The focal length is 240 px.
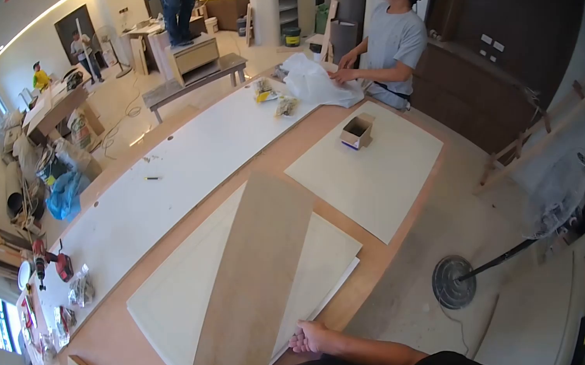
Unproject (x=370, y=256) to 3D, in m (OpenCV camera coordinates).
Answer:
(0.262, 0.244, 0.737)

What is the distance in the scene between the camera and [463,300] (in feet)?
4.245

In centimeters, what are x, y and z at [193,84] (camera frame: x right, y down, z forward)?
(-101.2, -102.2, 216.4)

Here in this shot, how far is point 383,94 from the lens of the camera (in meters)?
1.239

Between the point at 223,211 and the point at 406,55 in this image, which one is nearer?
the point at 223,211

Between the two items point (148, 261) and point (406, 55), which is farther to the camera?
point (406, 55)

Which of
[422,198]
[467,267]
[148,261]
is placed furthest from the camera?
[467,267]

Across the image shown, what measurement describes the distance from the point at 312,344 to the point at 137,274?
63.1cm

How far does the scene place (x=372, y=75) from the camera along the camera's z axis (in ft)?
3.629

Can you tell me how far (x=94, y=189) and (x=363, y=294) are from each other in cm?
136.5

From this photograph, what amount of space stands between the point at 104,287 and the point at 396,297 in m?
1.694

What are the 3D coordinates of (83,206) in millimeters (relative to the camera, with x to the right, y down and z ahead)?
(-1116, 103, 909)

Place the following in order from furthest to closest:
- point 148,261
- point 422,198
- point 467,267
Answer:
point 467,267 → point 422,198 → point 148,261

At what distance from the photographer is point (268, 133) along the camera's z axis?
1082mm

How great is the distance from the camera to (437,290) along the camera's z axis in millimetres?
1369

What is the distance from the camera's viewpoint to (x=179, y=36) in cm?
181.0

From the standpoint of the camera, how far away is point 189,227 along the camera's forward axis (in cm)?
79.8

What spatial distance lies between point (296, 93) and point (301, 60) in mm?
198

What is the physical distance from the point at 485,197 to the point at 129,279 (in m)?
2.766

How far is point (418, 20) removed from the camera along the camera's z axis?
0.837 m

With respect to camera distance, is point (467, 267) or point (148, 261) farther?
point (467, 267)

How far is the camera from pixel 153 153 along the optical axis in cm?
103.3

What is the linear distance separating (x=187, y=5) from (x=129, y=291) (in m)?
2.409
